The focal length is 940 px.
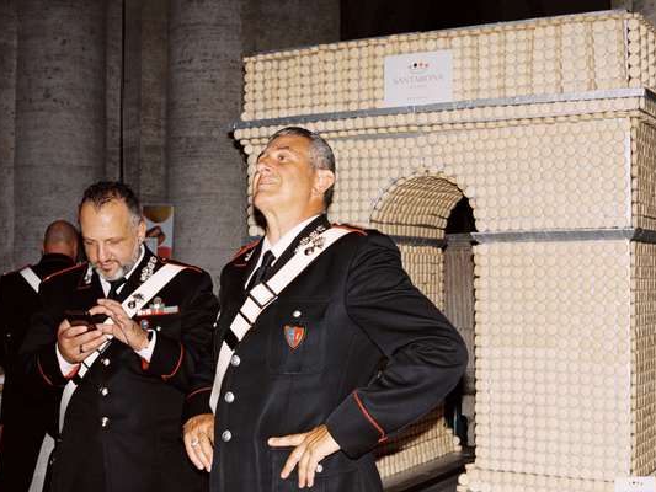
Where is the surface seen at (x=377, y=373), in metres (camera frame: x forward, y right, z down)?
(2.90, 0.15, 0.39)

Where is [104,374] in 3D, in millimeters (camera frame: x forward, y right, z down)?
(3400, -808, 464)

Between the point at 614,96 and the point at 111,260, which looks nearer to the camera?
the point at 111,260

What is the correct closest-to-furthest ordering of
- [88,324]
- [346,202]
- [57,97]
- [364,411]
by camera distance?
[364,411] < [88,324] < [346,202] < [57,97]

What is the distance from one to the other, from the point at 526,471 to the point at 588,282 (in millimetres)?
1424

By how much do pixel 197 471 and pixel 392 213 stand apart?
4.26 meters

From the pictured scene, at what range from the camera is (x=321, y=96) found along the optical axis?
740 centimetres

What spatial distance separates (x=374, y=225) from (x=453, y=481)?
2.16 meters

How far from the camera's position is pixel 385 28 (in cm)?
1385

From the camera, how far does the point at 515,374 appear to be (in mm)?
6640

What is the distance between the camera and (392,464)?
771 centimetres

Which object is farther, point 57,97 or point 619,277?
point 57,97

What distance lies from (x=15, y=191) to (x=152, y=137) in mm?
2310

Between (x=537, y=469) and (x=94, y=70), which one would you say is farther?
(x=94, y=70)

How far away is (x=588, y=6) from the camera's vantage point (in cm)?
1348

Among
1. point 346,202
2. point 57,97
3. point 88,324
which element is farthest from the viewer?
point 57,97

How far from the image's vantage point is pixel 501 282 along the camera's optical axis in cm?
671

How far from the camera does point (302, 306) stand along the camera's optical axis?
2.67 metres

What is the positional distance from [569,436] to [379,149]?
253 cm

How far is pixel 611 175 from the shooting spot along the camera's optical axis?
629 cm

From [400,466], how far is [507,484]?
4.39 ft

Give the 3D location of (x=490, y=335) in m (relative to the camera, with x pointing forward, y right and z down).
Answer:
(6.75, 1.17, 0.64)

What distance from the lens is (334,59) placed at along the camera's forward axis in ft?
24.2
